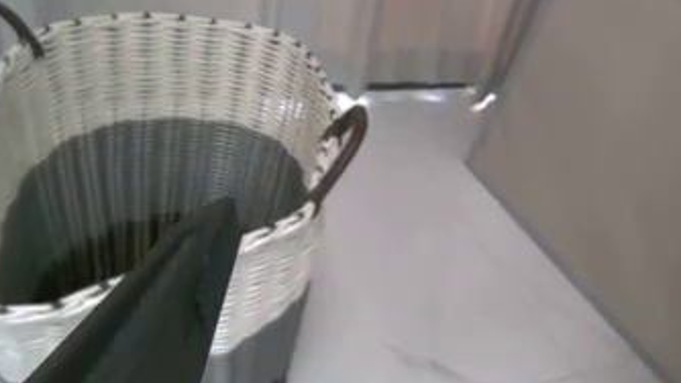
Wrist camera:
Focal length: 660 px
[INFO] the spot at pixel (510, 294) vs the spot at pixel (408, 56) farther: The spot at pixel (408, 56)
[INFO] Distance (the spot at pixel (431, 202), the spot at pixel (510, 294)): 0.28 m
[INFO] distant one of the spot at pixel (443, 219), the spot at pixel (241, 51): The spot at pixel (443, 219)
